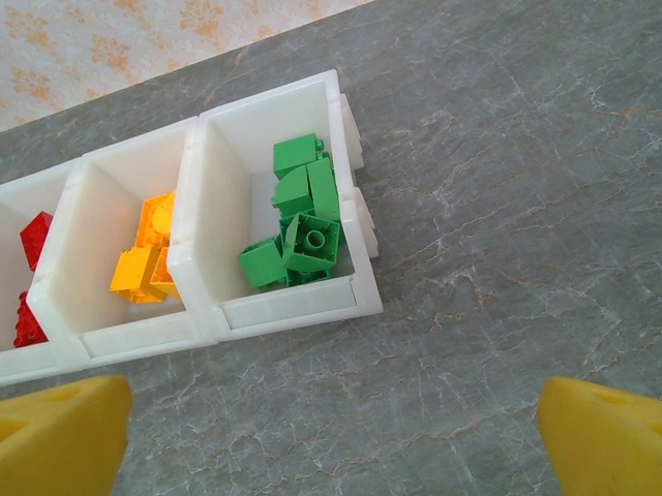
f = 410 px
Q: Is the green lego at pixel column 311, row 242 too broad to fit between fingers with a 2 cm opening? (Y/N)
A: Y.
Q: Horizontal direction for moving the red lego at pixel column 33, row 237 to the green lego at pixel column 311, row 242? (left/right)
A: right
